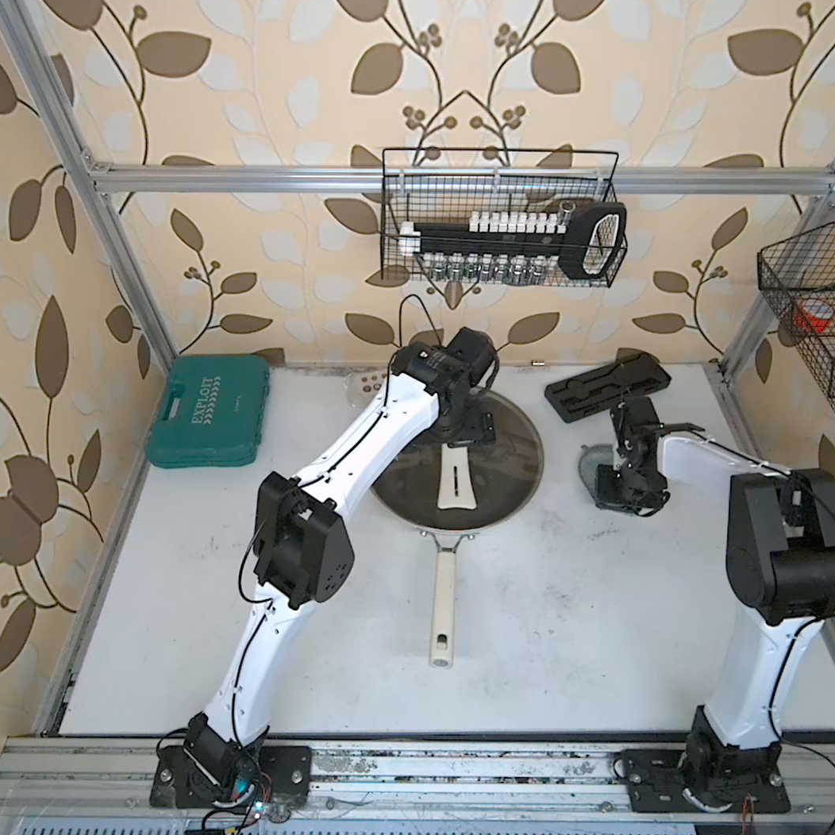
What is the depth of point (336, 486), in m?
0.575
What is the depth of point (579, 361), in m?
1.257
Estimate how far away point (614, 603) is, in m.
0.907
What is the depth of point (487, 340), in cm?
75.1
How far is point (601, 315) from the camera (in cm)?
116.2
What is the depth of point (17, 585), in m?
0.805
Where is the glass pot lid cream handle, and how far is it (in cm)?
(447, 490), 87.1 cm
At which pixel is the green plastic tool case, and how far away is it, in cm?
(216, 407), 109.2 cm
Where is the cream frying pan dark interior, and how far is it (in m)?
(448, 527), 0.876 m
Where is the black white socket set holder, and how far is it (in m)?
(492, 248), 0.872 m
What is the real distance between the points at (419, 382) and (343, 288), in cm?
53.4
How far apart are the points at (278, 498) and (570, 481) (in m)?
0.627
